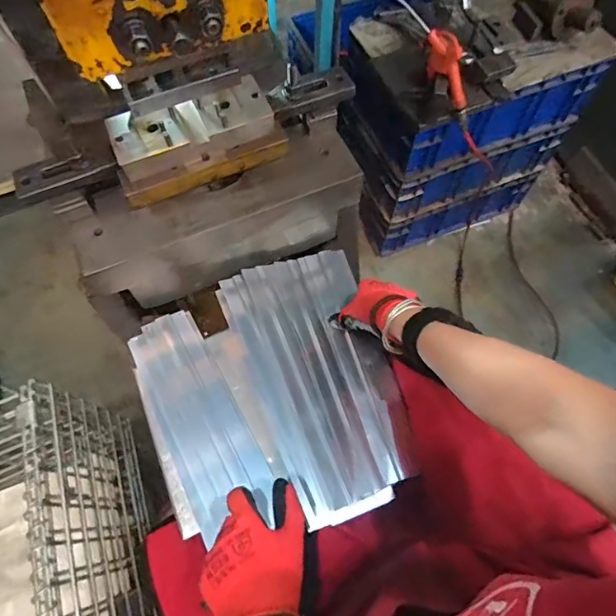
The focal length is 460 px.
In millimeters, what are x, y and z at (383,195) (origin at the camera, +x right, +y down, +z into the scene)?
(187, -279, 1128)

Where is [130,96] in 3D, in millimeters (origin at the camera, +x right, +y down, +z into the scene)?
(-177, -211, 446)

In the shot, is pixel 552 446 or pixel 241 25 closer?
pixel 552 446

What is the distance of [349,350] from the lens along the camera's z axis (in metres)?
0.617

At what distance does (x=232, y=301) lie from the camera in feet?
2.057

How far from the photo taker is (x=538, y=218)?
1.297m

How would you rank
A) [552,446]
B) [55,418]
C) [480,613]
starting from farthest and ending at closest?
1. [55,418]
2. [552,446]
3. [480,613]

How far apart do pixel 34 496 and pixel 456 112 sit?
0.889 m

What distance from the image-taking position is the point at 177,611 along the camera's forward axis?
1.813ft

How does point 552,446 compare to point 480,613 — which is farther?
point 552,446

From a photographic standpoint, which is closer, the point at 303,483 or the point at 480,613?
the point at 480,613

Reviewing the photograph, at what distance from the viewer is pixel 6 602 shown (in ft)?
2.851

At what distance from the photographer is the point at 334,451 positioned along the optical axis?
54.8 cm

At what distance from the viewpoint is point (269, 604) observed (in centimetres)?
37.3

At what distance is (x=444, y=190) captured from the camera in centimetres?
110.7

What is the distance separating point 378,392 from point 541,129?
0.817 m

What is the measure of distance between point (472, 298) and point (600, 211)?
0.481 m

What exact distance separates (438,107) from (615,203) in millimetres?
766

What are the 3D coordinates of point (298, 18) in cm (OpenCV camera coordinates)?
(-2.5, -78.1, 120.3)

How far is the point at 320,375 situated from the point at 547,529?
11.23 inches

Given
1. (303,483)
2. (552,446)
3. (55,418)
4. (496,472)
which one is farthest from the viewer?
(55,418)

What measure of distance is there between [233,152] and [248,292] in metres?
0.184

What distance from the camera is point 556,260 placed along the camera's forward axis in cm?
118.9
